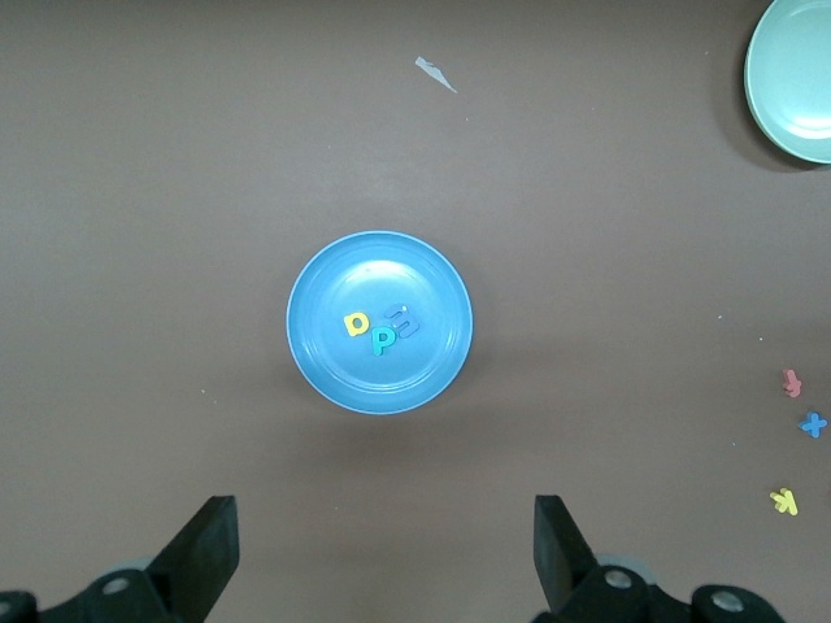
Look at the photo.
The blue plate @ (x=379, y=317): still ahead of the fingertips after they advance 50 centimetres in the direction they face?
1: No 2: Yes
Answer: 1
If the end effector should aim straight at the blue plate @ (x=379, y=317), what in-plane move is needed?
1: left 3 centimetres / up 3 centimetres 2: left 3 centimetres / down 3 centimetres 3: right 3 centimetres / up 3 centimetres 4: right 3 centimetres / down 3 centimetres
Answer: 1
